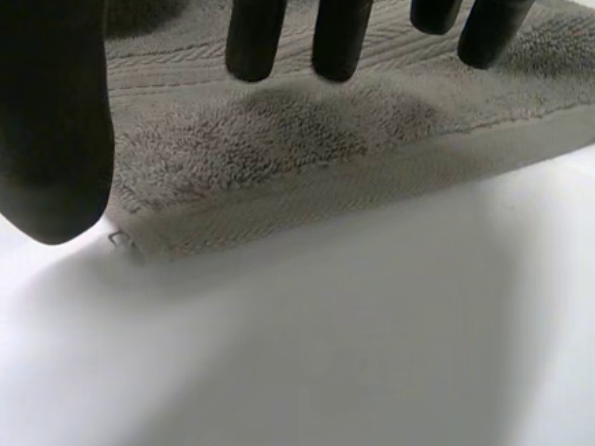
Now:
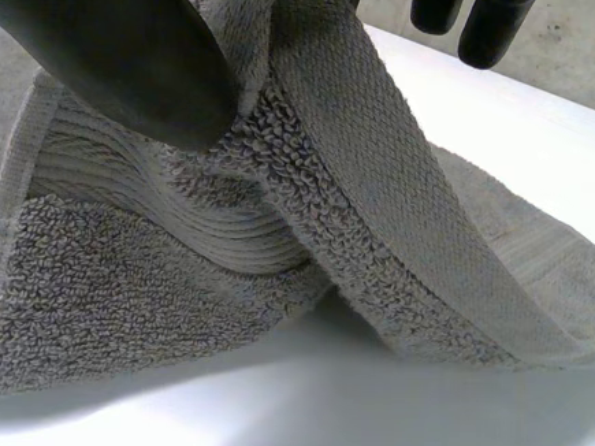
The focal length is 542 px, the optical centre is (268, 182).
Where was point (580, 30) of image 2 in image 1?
out of view
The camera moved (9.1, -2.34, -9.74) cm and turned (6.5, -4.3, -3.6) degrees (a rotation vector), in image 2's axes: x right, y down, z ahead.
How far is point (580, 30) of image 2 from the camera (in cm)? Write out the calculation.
Match in image 1: out of view, so can't triangulate
Estimated depth: about 65.2 cm
